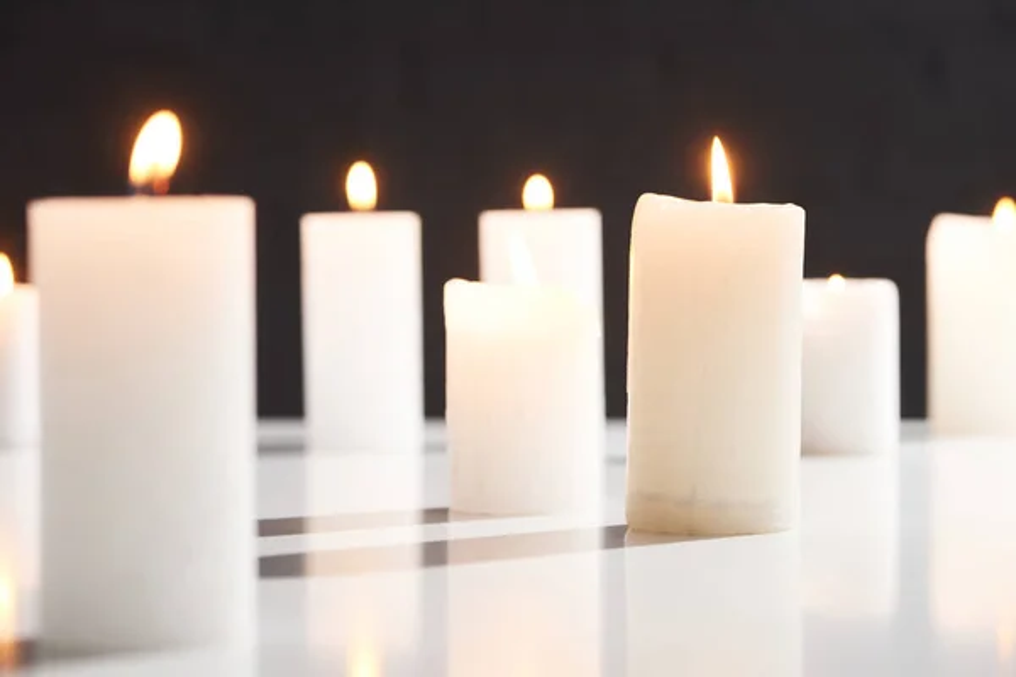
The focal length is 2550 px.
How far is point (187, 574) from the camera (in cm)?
79.0
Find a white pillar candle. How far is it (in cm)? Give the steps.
Location: (146, 418)
Opposite edges: (146, 129), (151, 647)
Size in pixels = √((151 − 146)² + (647 − 129)²) = 518 px
Real size ≈ 16.0 cm
Depth = focal length × real size / size in pixels = 2550 × 16.0 / 518 = 78.8 cm
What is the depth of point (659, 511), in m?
1.018
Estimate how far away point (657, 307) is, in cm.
101.1
